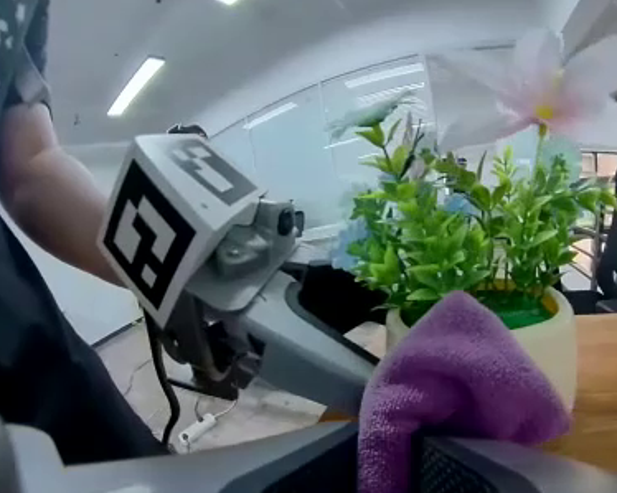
purple cloth position in the image ... (434,376)
depth to the spot at (240,432) ... 110.6 centimetres
